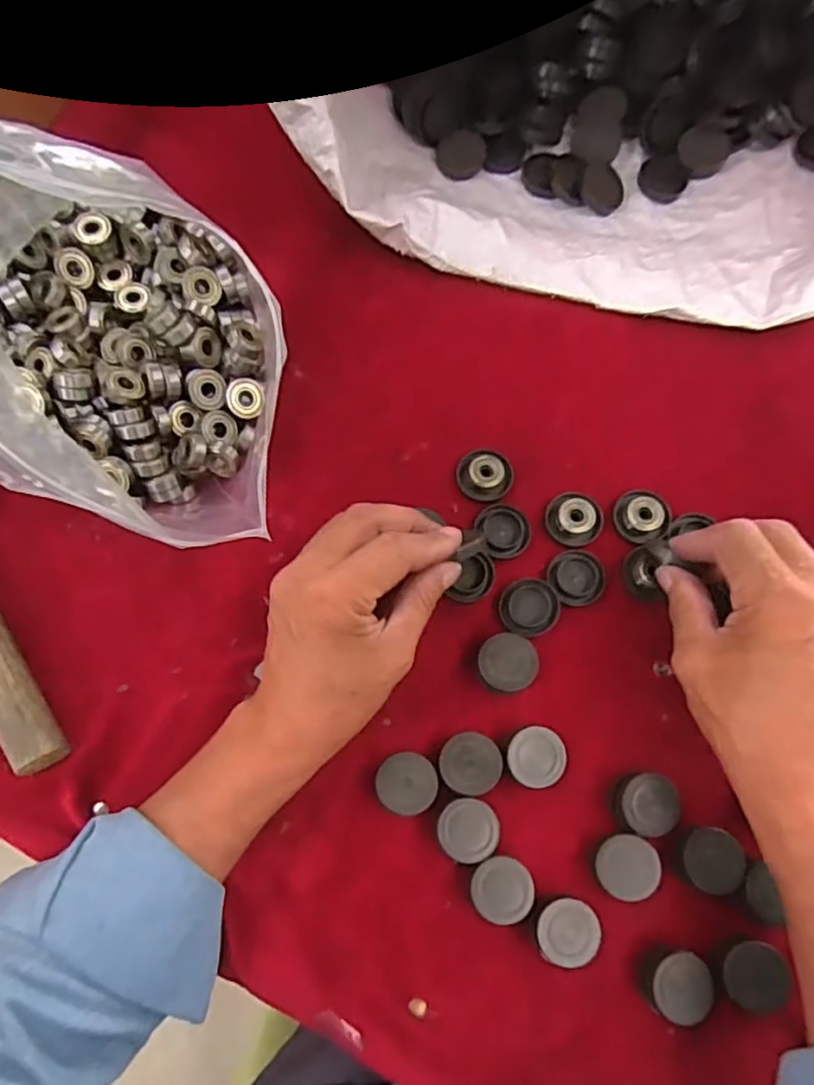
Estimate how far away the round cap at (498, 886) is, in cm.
33.5
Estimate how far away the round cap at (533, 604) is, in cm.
36.8
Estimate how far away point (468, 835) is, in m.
0.331
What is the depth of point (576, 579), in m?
0.373
